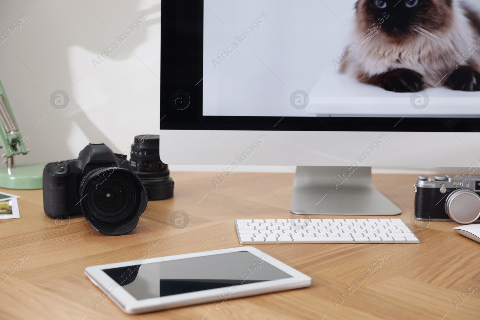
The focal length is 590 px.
* **the white tablet real-world length:** 25.4 centimetres
* **length (the black dslr camera at (95, 190)):** 16.3 centimetres
* **the camera lens at (112, 200)_width:** 9.9 centimetres
* **camera range to the white tablet:** 70.6 centimetres
* **the white keyboard span:** 27.0 centimetres
* **approx. length of the aluminum monitor stand:** 20.1 centimetres
* **camera proximity the white keyboard vs the aluminum monitor stand:** the white keyboard
